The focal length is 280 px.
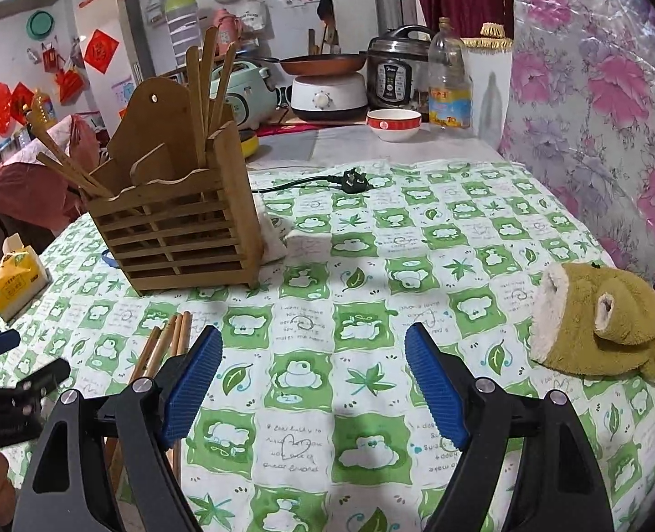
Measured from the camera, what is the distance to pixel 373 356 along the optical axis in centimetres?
18.2

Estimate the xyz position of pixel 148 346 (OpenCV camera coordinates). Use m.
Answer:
(-0.152, 0.071, 0.199)

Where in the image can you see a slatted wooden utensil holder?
[176,231]

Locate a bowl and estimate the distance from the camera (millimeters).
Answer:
(393, 124), 509 millimeters

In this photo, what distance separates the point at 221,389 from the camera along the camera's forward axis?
0.171 metres

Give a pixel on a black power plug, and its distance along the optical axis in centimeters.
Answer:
(354, 178), 36.3 centimeters

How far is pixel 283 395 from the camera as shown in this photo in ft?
0.545

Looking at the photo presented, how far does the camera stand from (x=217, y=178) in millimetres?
178

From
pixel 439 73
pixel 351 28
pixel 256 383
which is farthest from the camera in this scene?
pixel 351 28

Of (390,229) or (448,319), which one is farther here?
(390,229)

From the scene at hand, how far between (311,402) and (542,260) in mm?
257

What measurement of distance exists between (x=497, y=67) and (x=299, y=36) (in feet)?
6.127

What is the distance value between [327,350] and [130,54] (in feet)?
8.476

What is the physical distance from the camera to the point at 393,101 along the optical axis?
657 millimetres

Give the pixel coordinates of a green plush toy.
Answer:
(600, 322)

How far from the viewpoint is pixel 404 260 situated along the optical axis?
0.250 meters

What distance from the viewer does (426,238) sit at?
10.75 inches

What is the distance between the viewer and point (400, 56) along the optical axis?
573mm

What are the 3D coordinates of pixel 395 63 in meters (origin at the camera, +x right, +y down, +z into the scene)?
(0.187, -0.530, 0.583)

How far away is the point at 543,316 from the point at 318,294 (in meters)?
0.185

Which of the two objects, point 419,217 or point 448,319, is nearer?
point 448,319
